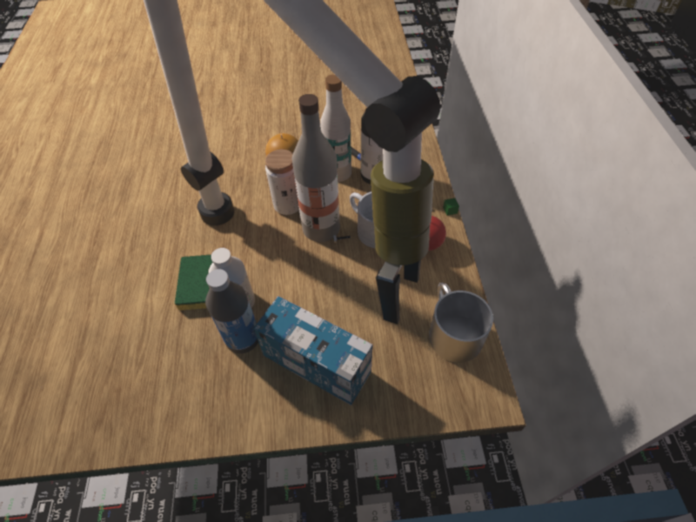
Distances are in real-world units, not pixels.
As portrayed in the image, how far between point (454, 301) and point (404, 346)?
114mm

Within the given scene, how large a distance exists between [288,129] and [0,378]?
759mm

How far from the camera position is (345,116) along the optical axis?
3.074 ft

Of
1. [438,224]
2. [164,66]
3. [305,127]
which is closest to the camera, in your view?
[164,66]

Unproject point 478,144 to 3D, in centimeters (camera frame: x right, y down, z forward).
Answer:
(44.0, -39.0, 162.7)

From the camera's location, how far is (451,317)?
84.7cm

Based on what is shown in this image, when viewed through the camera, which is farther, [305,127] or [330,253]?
[330,253]

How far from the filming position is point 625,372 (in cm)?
91.4

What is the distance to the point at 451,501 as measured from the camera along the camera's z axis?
1488 mm

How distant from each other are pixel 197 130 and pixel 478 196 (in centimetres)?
112.5

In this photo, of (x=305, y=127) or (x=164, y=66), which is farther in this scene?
(x=305, y=127)

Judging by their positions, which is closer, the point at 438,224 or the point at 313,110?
the point at 313,110

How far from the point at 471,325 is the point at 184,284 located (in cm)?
51.5

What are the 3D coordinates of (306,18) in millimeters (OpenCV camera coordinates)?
(-39, -230, 460)

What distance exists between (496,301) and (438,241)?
78.4 centimetres

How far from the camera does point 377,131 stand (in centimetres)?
48.4

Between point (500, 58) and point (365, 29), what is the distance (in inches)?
15.67

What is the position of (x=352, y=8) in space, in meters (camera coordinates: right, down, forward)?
(0.015, -0.779, 1.491)

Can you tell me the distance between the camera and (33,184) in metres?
1.066

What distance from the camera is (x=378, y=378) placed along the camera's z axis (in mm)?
787

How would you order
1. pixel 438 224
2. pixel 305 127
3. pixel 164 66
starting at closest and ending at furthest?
1. pixel 164 66
2. pixel 305 127
3. pixel 438 224

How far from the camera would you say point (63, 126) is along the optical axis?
3.881 feet

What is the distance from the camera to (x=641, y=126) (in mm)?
805
